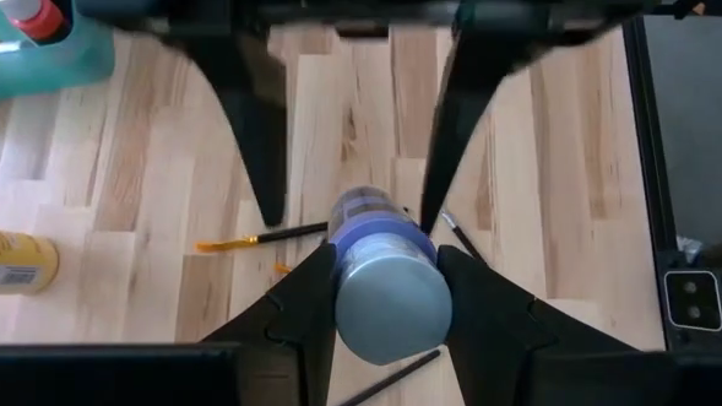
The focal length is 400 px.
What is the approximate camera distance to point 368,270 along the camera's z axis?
0.284 feet

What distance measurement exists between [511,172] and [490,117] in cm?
5.5

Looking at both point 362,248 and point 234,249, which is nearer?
point 362,248

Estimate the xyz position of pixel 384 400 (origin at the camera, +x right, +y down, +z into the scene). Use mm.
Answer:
(18, 157, 316)

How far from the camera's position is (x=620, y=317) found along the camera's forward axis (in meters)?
0.33

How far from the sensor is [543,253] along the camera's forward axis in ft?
1.13

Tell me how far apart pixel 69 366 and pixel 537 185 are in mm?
373

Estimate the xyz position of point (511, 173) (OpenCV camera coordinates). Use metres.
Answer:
(0.135, -0.026, 0.359)

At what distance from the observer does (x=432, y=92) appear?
1.228ft

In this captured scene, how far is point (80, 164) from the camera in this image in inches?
13.82

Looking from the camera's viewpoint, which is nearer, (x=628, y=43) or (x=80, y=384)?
(x=80, y=384)

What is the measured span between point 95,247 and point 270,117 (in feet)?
0.91

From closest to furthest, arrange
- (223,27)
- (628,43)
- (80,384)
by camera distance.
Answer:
(80,384) < (223,27) < (628,43)

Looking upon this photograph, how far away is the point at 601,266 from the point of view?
13.51 inches

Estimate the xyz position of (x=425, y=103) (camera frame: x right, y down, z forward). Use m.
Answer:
(0.060, -0.093, 0.372)

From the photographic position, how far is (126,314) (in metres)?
0.33

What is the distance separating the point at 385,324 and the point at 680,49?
1.69 metres

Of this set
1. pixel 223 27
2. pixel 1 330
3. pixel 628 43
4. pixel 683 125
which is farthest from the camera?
pixel 683 125

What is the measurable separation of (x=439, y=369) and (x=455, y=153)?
239 millimetres

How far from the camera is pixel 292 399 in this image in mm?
61

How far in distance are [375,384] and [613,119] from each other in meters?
0.32

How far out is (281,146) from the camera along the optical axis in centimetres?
16.2

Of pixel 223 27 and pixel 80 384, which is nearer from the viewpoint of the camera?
pixel 80 384
